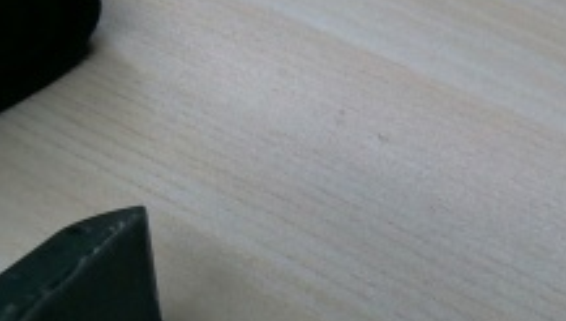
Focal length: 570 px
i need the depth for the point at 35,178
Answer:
12cm
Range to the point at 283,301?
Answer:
10cm
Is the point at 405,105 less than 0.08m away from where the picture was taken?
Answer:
No
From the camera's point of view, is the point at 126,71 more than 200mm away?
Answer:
No
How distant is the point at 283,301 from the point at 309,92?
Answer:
4cm
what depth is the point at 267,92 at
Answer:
12cm
